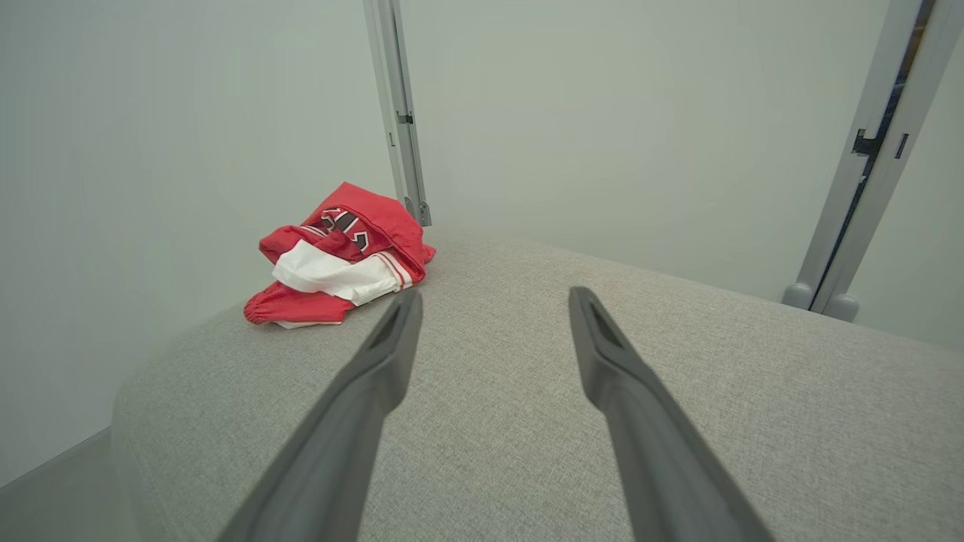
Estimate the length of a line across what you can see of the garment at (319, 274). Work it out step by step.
Actual size: about 20.4 cm
Edge pixels: (252, 321), (408, 214)
Apparent size = sqrt((408 - 252)^2 + (321 - 214)^2) = 189 px
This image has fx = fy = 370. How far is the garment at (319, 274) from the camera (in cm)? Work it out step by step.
Depth = focal length * actual size / apparent size = 370 * 20.4 / 189 = 39.9 cm
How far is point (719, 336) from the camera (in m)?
0.329
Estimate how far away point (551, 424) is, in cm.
26.1
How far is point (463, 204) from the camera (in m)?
1.087
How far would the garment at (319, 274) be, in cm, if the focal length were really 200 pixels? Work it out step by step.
Depth = focal length * actual size / apparent size = 200 * 20.4 / 189 = 21.6 cm
